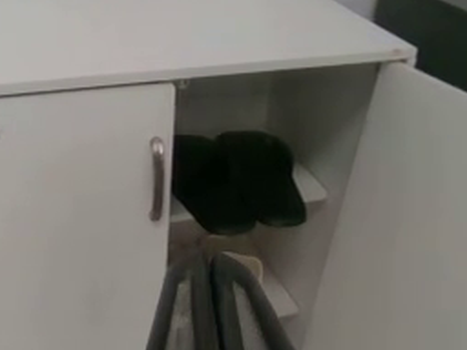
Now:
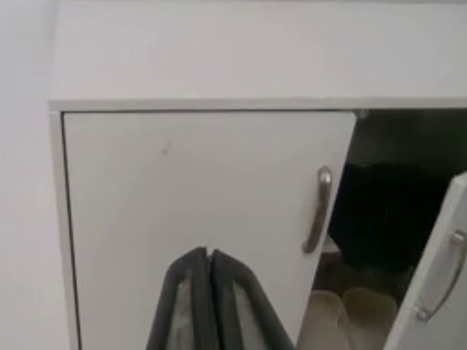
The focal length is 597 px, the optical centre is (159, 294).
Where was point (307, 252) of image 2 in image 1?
[154, 221]
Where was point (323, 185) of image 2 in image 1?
[157, 155]
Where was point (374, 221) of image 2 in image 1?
[223, 187]
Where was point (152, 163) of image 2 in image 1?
out of view
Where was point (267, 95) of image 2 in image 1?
[87, 74]
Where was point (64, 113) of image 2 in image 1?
out of view
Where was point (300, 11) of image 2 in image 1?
out of view
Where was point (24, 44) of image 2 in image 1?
out of view
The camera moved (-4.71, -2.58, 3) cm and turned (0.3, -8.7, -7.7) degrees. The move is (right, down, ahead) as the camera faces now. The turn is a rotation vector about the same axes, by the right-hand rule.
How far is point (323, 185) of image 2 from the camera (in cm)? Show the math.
Match in image 1: (157, 155)
Lens distortion: small
With the camera's turn undone = (157, 155) rotated by (-0.3, 8.7, 7.7) degrees = (267, 164)
Shift in x = 267 − 323 = -56 px
Pixels from centre = 267 − 159 = 108 px
Depth = (focal length × move right − pixels from centre × move ahead) ÷ shift = (597 × (-4.71) − 108 × 3) ÷ (-56) = (-2811.87 − 324) ÷ (-56) = -3135.87 ÷ (-56) = 56.0 cm
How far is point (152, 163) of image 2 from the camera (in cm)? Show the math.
Match in image 1: out of view, so can't triangulate
Depth by eye ≈ 52.4 cm
